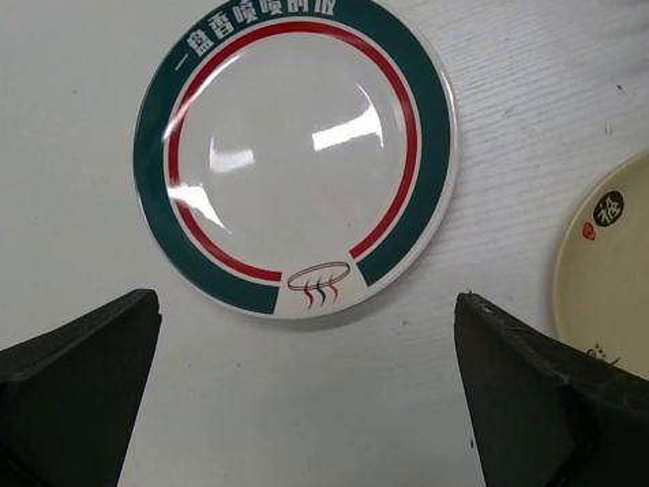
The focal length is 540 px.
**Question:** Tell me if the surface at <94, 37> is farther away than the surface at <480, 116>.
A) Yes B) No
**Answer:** A)

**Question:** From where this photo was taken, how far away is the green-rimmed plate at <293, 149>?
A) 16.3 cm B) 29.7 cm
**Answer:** B)

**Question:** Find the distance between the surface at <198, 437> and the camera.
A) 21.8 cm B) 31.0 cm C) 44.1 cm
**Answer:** B)

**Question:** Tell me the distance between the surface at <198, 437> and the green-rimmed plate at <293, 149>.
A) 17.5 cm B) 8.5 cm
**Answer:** A)

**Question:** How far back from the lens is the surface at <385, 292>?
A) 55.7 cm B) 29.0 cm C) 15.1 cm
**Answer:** B)

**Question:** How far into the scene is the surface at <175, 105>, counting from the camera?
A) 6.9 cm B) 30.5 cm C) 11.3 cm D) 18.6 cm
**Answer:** B)

